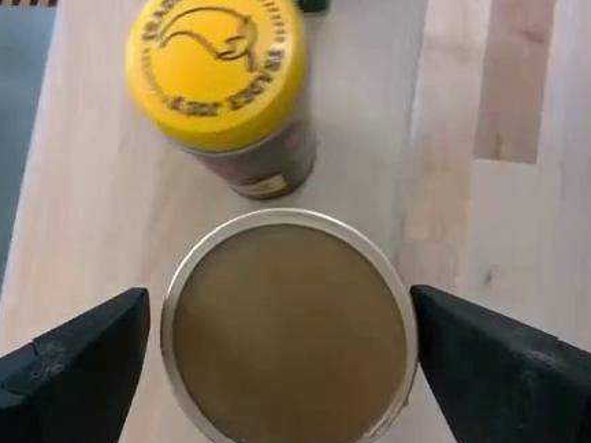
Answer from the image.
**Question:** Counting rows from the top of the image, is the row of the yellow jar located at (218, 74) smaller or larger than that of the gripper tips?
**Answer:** Smaller.

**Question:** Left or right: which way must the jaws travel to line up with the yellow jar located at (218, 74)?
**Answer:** Left.

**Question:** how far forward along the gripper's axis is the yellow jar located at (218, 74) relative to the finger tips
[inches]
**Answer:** Approx. 0.9 in.

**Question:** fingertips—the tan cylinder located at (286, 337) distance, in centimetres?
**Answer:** Approx. 1.2 cm.

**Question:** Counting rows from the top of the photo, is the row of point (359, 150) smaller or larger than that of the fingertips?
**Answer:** Smaller.

